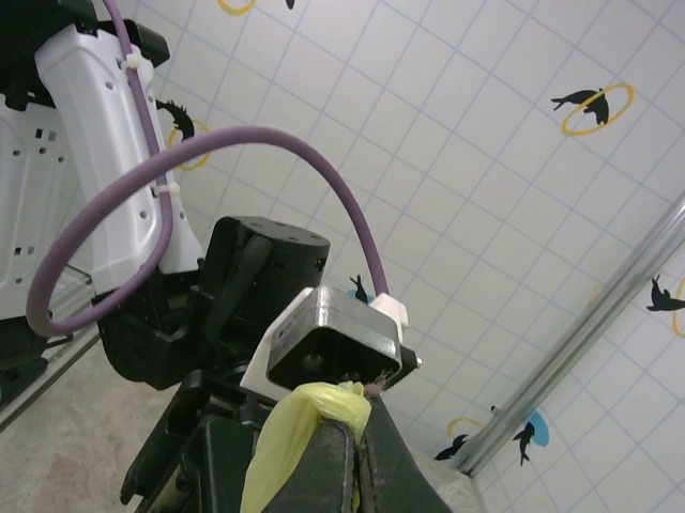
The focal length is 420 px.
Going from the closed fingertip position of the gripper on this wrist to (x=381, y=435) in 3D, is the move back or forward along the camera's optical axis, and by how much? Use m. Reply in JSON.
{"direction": "back", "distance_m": 0.026}

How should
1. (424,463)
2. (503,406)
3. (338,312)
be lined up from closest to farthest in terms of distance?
(338,312), (424,463), (503,406)

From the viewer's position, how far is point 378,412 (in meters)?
0.08

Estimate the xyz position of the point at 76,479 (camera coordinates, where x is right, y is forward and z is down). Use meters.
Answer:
(-0.284, 0.435, 0.234)

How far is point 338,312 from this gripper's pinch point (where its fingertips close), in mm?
60

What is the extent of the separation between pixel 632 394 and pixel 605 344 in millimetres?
107

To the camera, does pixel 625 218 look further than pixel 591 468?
Yes

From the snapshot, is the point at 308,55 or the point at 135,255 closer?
the point at 135,255

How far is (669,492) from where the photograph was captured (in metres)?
0.54

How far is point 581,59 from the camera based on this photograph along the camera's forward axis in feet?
2.03

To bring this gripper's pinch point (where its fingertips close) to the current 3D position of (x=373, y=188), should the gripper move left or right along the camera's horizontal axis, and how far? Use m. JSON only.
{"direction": "right", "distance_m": 0.041}

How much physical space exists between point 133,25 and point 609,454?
798mm

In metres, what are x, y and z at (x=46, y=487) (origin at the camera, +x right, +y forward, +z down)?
(-0.300, 0.414, 0.231)

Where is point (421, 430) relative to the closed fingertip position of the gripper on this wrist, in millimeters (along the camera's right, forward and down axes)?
(150, 757, 319)

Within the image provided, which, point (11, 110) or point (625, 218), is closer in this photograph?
point (11, 110)

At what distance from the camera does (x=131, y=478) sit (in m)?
0.17

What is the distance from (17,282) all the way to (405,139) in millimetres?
522

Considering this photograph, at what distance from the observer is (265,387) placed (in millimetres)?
182

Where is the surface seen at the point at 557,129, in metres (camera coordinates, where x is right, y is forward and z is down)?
(0.331, 0.654, -0.200)

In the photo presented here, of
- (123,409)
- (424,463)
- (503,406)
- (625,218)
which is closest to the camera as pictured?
(123,409)

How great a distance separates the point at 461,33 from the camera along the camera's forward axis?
0.60 meters

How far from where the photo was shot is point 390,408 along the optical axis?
830mm

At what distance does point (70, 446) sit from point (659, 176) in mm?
916

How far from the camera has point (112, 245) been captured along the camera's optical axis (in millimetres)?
266

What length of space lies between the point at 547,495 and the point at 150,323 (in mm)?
716

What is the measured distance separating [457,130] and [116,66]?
0.50 meters

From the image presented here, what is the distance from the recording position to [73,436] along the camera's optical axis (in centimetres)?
47.1
